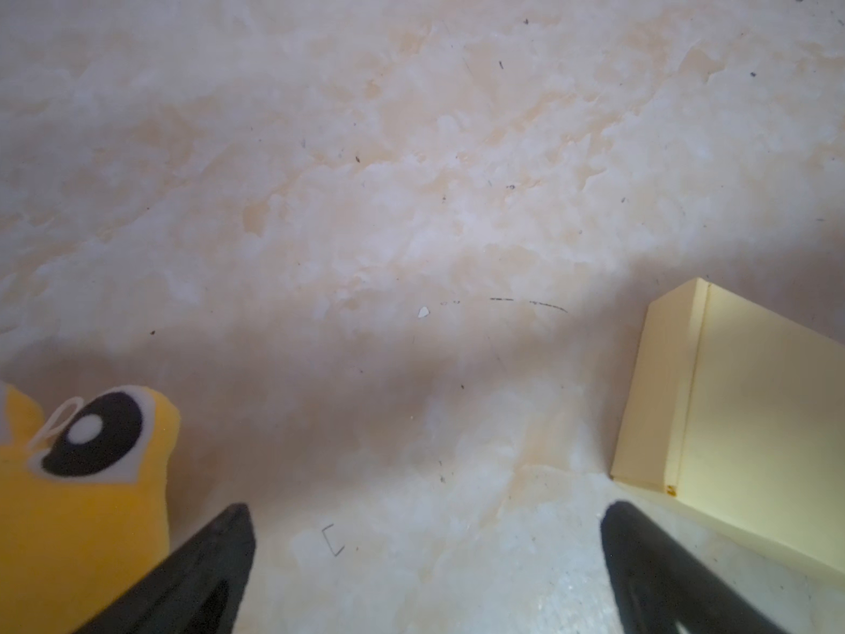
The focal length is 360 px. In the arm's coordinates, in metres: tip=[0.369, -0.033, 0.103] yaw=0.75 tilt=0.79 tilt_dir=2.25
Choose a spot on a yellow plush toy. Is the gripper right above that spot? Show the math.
Yellow plush toy: at (34, 502)
Spot straight below the gripper: (411, 490)
Error right in the image ≈ -0.118 m
Error up in the image ≈ 0.004 m
Image right, in the arm's axes = (cos(yaw), sin(yaw)) = (cos(0.75), sin(0.75)) = (0.732, 0.682)
Image up, in the arm's axes = (-sin(yaw), cos(yaw)) = (-0.682, 0.732)
Move = error right × image right + error up × image up = -0.118 × (0.732, 0.682) + 0.004 × (-0.682, 0.732) = (-0.089, -0.078) m
New position = tip + move = (0.369, -0.033) + (-0.089, -0.078) = (0.280, -0.111) m
Length of the move = √((-0.089)² + (-0.078)²) = 0.118 m
Lined up (within 0.02 m)? 0.118 ≥ 0.02, so no
